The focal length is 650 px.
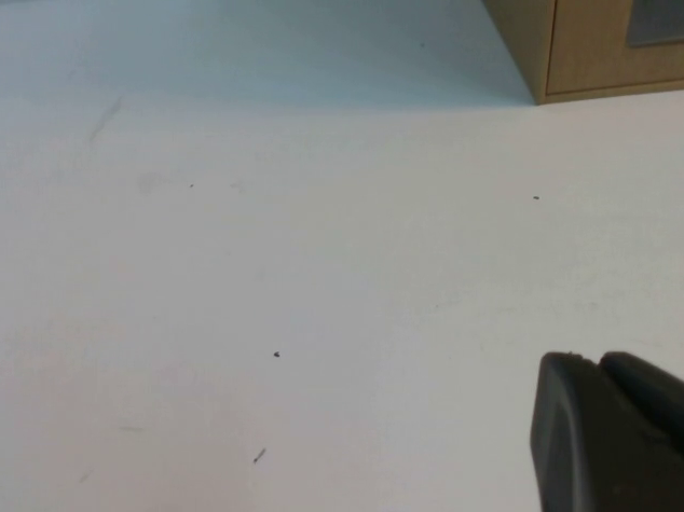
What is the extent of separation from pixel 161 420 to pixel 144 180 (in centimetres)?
18.9

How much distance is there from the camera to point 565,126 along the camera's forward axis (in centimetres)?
41.2

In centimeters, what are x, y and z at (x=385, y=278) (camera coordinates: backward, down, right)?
(-32.3, 1.1, 2.2)

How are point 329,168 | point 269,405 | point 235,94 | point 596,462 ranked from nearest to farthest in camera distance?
point 596,462 → point 269,405 → point 329,168 → point 235,94

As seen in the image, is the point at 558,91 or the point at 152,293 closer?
the point at 152,293

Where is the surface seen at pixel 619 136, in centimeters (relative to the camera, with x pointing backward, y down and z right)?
(-39.8, -7.2, 16.7)

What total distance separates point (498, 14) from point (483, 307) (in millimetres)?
309

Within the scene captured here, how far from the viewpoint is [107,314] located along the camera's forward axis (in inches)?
12.67

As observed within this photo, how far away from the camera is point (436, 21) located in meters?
0.555

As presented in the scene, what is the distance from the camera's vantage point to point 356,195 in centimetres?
37.8

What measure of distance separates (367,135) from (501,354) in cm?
19.7

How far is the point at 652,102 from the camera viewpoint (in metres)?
0.422

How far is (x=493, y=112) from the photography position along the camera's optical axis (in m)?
0.434

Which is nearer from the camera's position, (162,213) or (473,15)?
(162,213)

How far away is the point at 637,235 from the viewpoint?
1.084 ft

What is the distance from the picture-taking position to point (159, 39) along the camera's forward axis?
1.910ft

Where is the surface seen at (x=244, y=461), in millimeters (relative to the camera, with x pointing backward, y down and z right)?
(-253, 80, -38)

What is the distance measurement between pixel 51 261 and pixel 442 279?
0.694 ft

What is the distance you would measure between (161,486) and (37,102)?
0.371m

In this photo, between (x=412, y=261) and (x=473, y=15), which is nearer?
(x=412, y=261)

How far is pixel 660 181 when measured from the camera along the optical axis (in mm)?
362

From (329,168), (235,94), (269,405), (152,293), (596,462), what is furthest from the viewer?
(235,94)

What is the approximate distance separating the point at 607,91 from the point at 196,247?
0.915 feet
